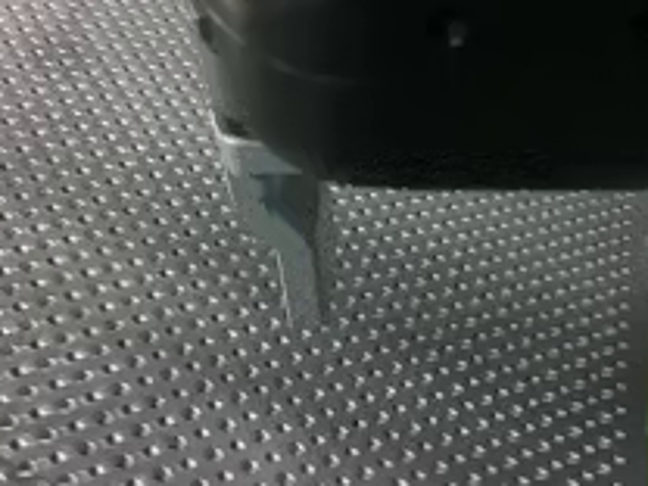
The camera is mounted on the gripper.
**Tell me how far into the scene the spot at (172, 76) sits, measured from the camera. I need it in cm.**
74.0

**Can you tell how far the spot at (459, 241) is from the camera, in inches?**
26.8

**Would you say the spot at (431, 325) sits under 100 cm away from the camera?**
Yes

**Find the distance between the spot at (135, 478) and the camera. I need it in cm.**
49.4

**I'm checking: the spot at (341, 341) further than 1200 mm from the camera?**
No

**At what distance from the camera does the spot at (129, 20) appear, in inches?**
30.6

